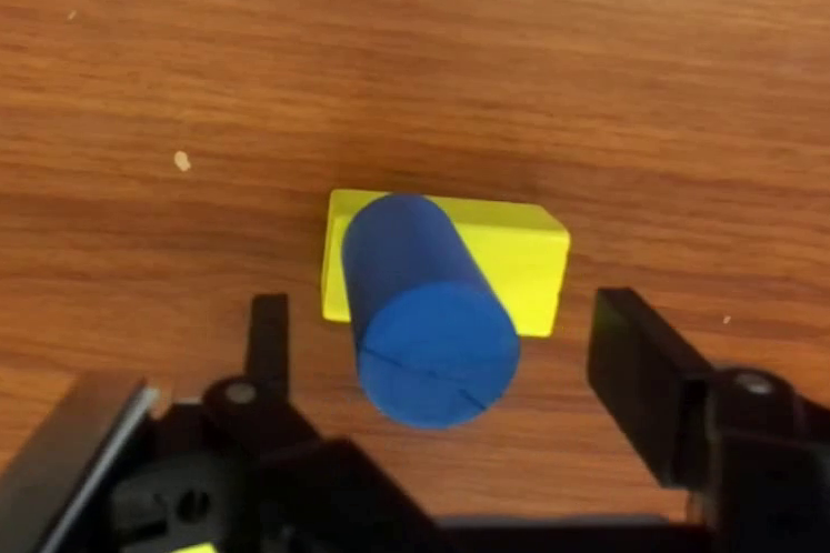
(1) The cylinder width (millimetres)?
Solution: 28 mm
